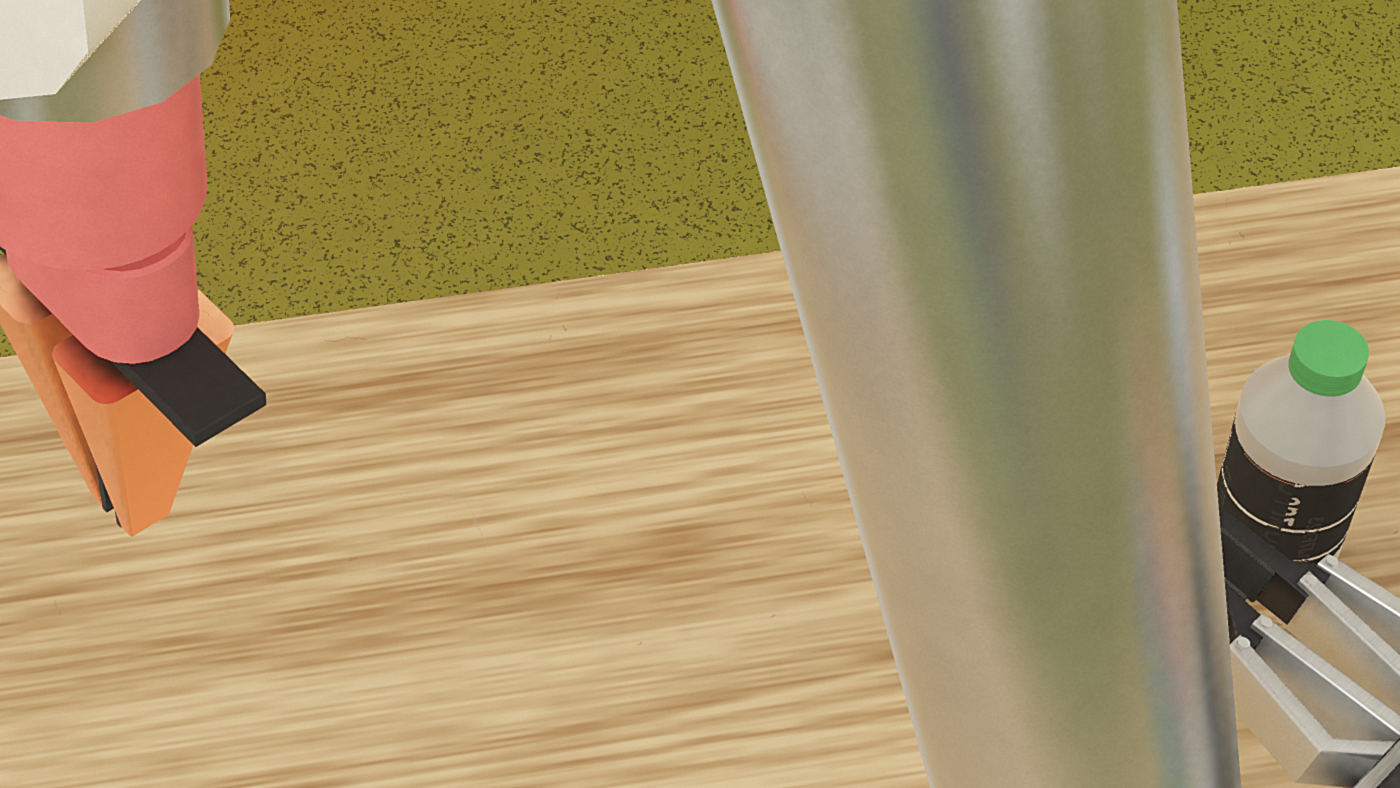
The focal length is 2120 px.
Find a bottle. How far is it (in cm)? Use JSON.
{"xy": [1304, 443], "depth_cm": 87.6}
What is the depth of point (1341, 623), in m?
0.773
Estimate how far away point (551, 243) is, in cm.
201.2
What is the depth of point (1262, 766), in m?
0.898
